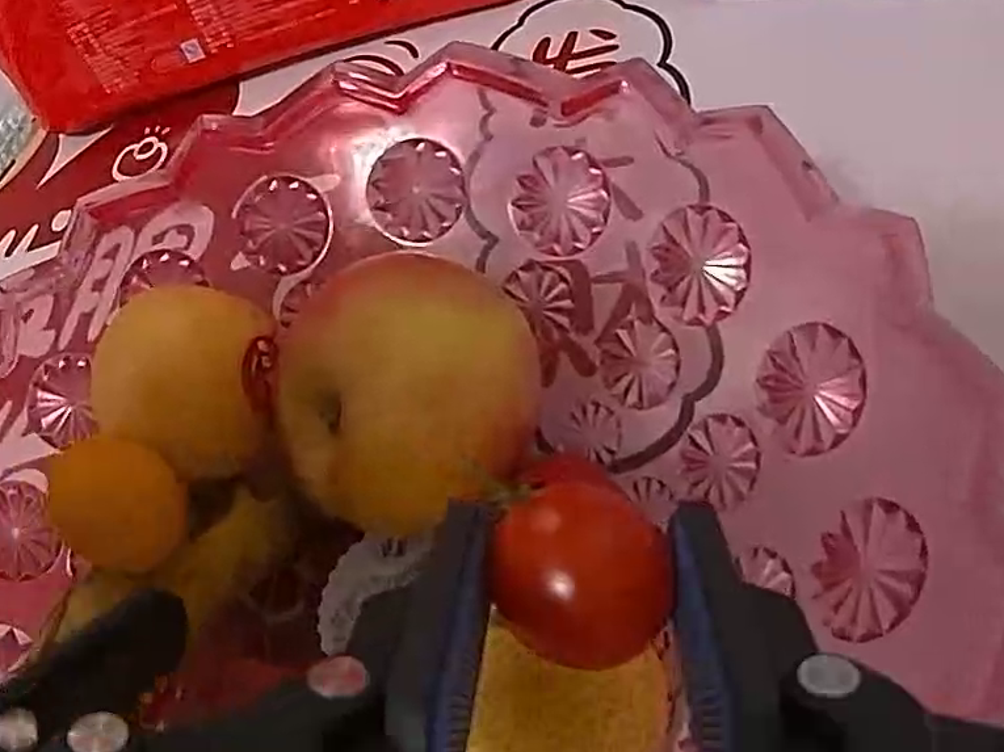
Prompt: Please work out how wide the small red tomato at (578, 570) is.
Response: It measures about 2.9 cm.

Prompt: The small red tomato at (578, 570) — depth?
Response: 10.5 cm.

